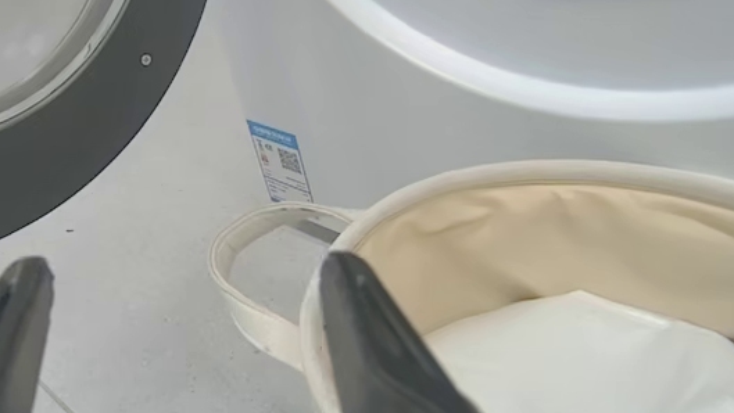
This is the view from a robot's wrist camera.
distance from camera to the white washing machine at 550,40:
46.1 centimeters
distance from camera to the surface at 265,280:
72.0 centimeters
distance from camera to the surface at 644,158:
45.4 centimeters
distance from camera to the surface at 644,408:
44.6 centimeters
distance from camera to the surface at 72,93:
41.9 centimeters
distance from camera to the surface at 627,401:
45.1 centimeters
